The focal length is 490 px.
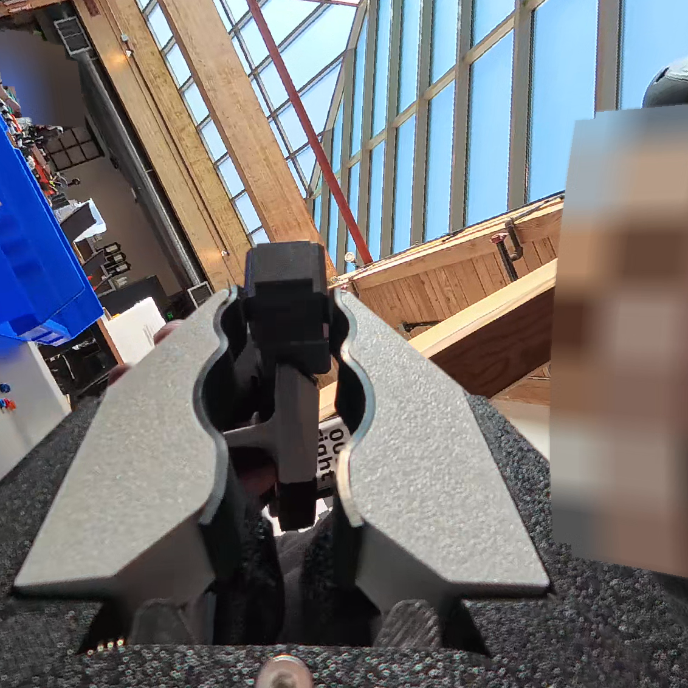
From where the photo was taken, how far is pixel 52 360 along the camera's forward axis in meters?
3.25

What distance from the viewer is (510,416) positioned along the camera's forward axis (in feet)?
7.85

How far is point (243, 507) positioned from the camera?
0.600ft

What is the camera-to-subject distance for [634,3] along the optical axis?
12.028 ft

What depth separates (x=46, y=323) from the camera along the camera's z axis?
476 millimetres

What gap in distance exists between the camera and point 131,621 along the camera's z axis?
0.200ft

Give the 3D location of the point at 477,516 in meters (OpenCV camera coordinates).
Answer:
(0.019, 0.026, 0.074)

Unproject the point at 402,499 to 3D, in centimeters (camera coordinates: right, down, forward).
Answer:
(0.8, 2.4, 7.6)

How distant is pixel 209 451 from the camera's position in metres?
0.08

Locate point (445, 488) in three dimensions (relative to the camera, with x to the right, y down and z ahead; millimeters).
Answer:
(15, 23, 79)

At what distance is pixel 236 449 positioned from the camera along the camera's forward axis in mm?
181

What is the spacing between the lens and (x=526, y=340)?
3.830 ft
